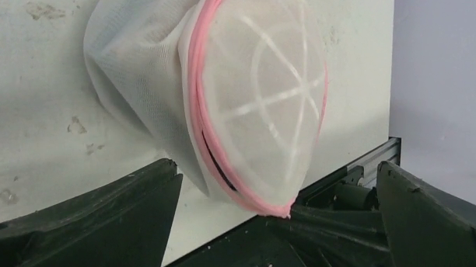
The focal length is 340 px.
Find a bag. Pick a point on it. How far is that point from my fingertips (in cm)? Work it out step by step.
Where the fingertips would meet: pixel (275, 166), depth ≈ 14.9 cm
Bag: pixel (205, 60), depth ≈ 17.7 cm
Forward = object depth - fingertip depth = 17.7 - 14.9 = 2.8 cm
Right of the fingertips ≈ -3.8 cm
Down from the fingertips ≈ -5.3 cm
Total distance = √(forward² + right² + down²) = √(2.8² + (-3.8)² + (-5.3)²) = 7.1 cm
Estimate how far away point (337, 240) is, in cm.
22.8
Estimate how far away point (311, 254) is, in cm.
24.4
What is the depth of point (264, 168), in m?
0.210
